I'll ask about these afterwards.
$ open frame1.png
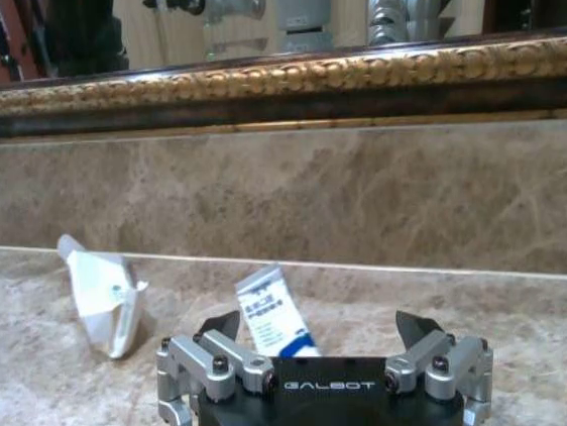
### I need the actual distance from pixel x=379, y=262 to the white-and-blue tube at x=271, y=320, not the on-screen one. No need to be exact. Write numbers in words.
Five inches.

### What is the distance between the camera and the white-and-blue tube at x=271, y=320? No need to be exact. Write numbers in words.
Thirteen inches.

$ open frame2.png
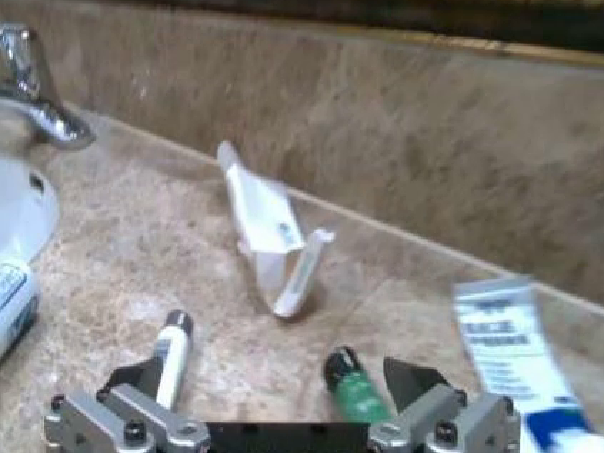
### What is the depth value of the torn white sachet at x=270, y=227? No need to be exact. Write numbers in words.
Fifteen inches.

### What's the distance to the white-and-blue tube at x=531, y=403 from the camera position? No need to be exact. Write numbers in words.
Eleven inches.

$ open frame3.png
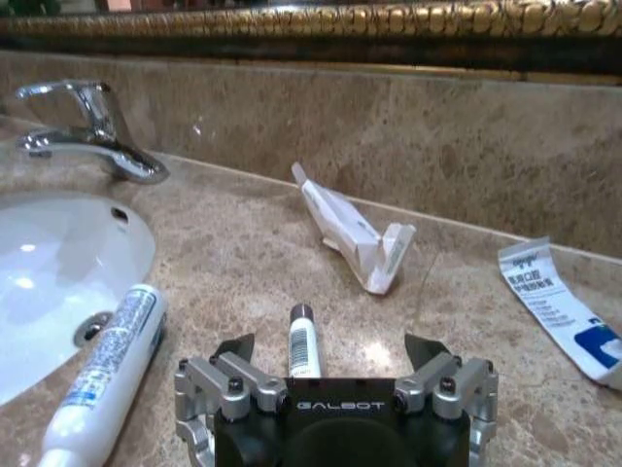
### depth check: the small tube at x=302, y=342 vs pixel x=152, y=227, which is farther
Pixel x=152, y=227.

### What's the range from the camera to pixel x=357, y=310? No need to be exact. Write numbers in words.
Twelve inches.

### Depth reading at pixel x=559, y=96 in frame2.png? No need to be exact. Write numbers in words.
Thirteen inches.

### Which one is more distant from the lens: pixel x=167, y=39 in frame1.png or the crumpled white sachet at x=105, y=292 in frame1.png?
Pixel x=167, y=39 in frame1.png.

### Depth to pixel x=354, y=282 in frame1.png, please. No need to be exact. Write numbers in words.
Fourteen inches.

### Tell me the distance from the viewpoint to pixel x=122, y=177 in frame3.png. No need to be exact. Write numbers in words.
Twenty inches.

